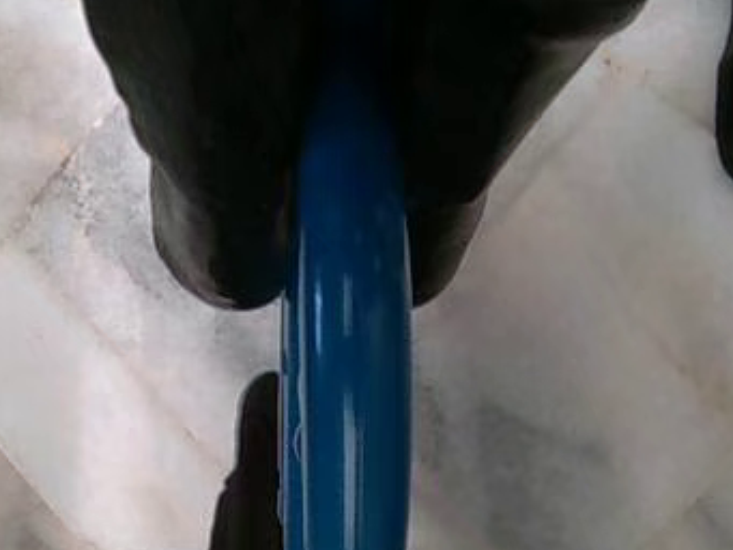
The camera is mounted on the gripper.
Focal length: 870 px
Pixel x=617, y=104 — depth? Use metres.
0.655 metres
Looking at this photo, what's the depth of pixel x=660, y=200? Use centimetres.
66.2 centimetres
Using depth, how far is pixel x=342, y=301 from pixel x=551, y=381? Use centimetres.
61.8 centimetres
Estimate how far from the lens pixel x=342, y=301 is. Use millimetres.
65 millimetres
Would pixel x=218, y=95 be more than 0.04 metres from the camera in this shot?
yes
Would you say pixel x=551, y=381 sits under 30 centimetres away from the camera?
no
